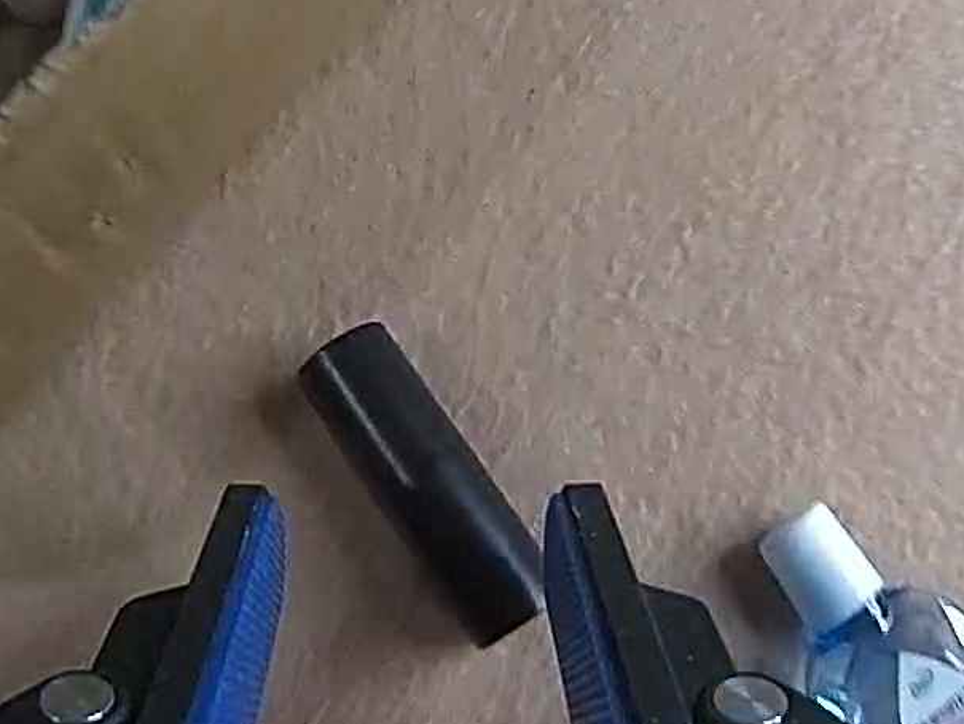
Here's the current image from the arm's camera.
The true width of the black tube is 16 mm.
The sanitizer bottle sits 125 mm from the camera.
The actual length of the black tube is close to 52 mm.
